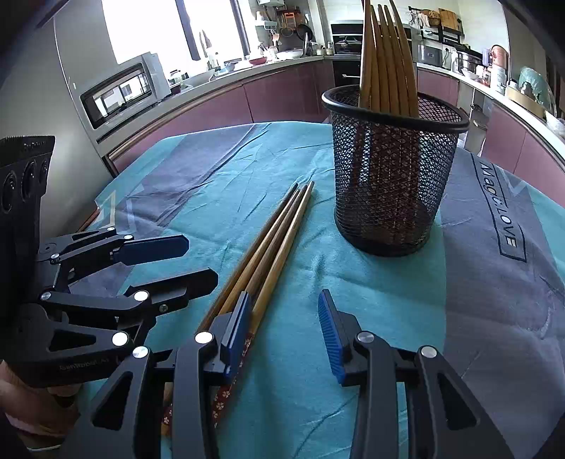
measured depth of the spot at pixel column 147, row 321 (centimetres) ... 8.2
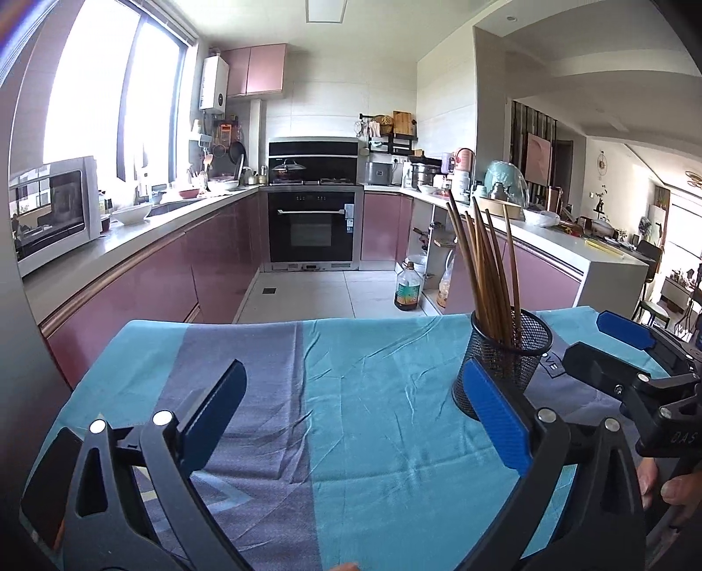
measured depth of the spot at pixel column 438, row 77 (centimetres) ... 190.0
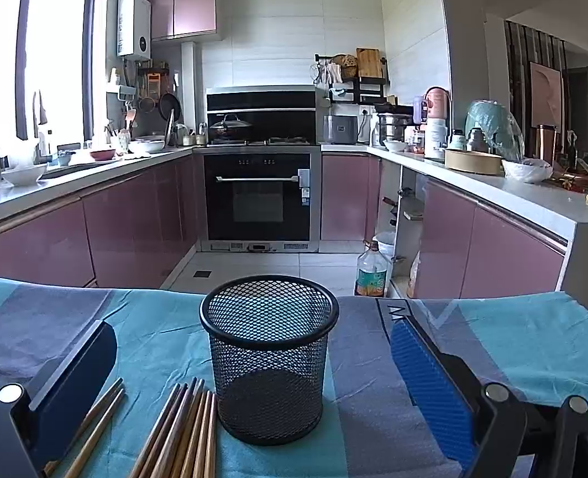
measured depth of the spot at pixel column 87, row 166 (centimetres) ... 146.8
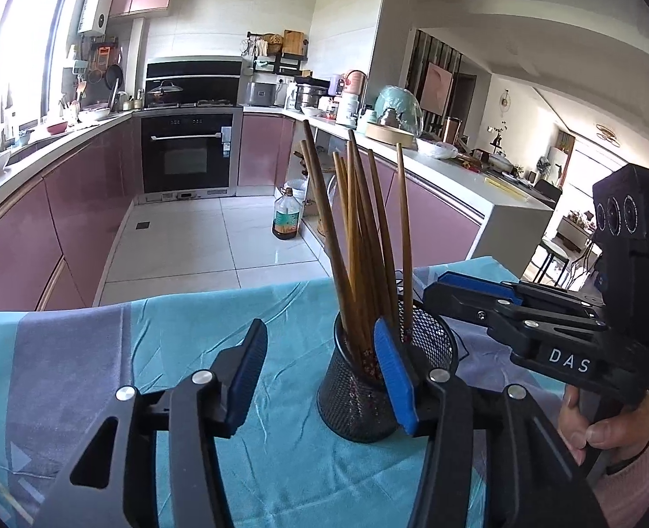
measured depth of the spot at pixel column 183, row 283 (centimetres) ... 133.4
